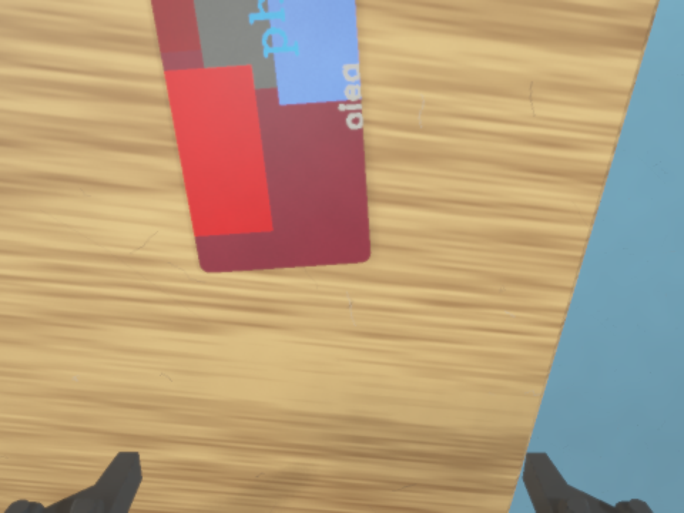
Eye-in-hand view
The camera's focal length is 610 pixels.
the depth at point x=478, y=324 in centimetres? 20.0
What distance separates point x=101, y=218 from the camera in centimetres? 18.7
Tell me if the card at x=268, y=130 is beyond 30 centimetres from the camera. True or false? false
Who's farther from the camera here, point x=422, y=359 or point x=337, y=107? point x=422, y=359
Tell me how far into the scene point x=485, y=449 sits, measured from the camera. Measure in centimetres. 22.1
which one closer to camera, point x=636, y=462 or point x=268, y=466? point x=268, y=466
